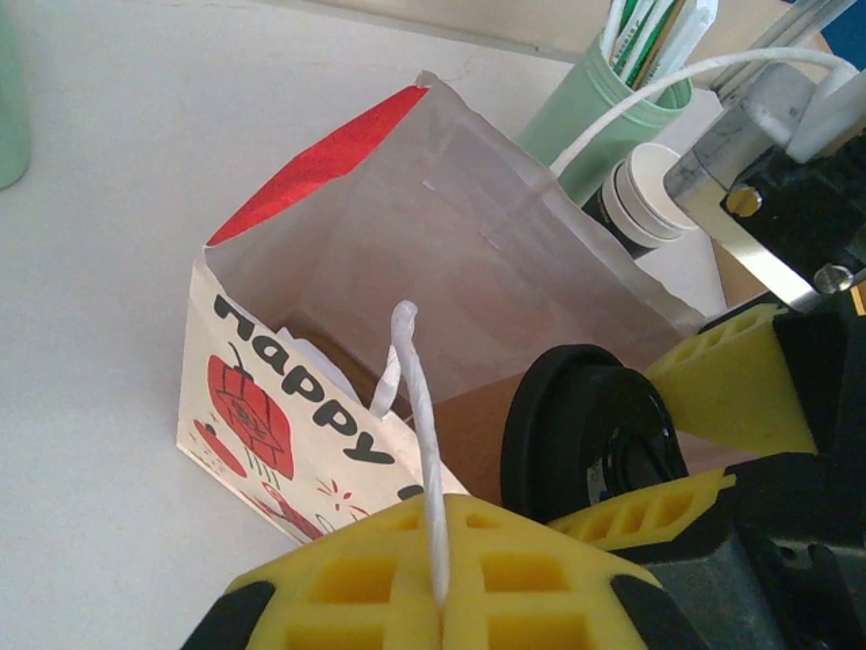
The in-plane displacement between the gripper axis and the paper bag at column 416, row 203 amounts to 1.1 centimetres to the left and 1.6 centimetres up.
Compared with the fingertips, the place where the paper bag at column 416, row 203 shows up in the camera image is higher.
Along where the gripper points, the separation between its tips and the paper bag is 17.5 centimetres.
